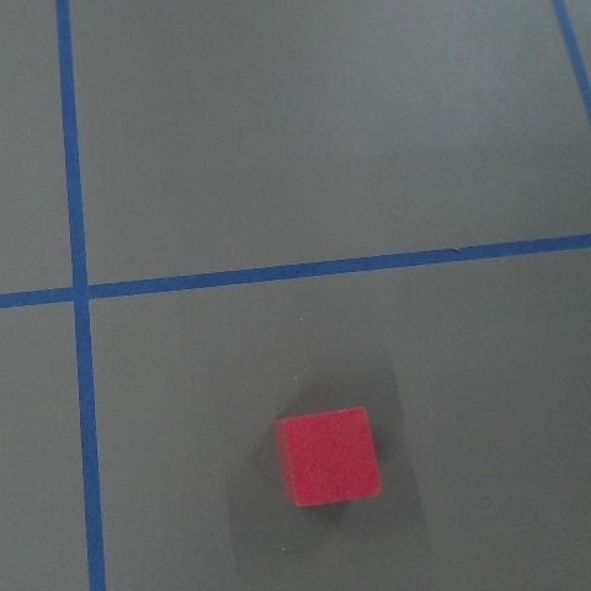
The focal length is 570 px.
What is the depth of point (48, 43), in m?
0.458
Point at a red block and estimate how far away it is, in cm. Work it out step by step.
Position in the image: (326, 448)
Edges: (321, 414), (335, 501)
Span in the image = sqrt((335 - 321)^2 + (501 - 414)^2) = 88 px
Physical span: about 5.1 cm
Distance = focal length * physical span / span in the image = 570 * 5.1 / 88 = 33.0 cm
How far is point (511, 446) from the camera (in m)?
0.403
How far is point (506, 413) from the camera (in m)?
0.408
